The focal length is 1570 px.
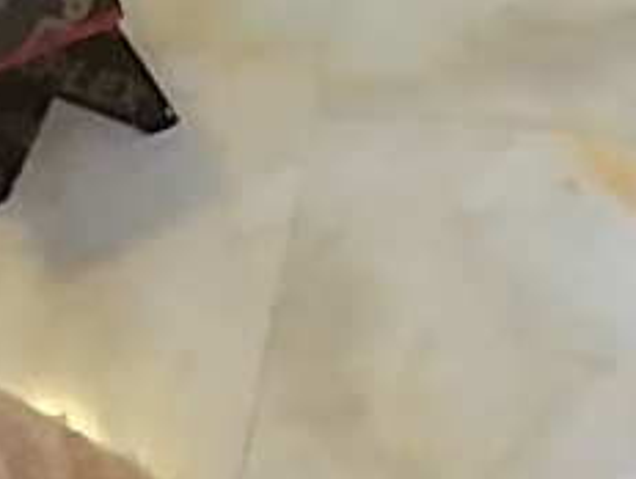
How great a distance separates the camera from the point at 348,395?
4.149 feet

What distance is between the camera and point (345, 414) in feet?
4.12

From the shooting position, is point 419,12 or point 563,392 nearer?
point 563,392

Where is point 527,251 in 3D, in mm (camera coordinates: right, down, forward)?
(177, 11, 1325)

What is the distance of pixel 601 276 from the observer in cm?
130.4

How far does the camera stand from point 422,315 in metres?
1.30

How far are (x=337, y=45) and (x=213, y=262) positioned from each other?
0.26 meters

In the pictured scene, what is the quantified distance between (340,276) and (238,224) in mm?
99

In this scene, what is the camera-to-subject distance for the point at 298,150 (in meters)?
1.40

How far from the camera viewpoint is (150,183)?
1357 mm

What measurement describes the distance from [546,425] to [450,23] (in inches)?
15.86

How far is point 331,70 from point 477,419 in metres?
0.37

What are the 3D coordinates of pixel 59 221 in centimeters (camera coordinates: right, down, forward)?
(-21.5, -1.6, 133.2)

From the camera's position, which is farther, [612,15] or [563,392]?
[612,15]

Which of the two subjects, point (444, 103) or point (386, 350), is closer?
point (386, 350)

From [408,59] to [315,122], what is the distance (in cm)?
10.6

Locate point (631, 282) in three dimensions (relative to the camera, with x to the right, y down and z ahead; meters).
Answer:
(0.261, 0.036, 1.295)

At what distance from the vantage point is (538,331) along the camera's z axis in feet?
4.21

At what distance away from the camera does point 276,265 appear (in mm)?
1322

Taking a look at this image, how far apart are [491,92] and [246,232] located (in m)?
0.26

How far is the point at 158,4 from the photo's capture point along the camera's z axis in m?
1.50
